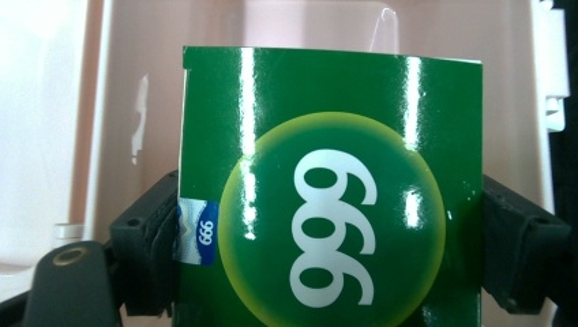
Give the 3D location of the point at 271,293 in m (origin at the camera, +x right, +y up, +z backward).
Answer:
(-0.004, -0.032, -0.072)

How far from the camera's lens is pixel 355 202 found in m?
0.072

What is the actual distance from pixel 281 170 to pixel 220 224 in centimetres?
2.0

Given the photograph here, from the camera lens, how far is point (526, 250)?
62mm

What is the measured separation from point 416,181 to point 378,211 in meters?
0.012

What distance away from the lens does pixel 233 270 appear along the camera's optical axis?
0.072m

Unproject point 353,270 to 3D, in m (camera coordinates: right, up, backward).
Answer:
(0.016, -0.026, -0.072)

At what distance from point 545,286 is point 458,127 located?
40 millimetres

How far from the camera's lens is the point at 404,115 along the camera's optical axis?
73 millimetres

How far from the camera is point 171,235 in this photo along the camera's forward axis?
0.235 feet

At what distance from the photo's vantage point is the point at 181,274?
7.3 centimetres

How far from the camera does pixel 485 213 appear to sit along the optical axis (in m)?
0.072

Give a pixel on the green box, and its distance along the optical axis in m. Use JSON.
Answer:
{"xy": [330, 198], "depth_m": 0.072}

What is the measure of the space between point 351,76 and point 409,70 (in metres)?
0.015

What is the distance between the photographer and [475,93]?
73 millimetres
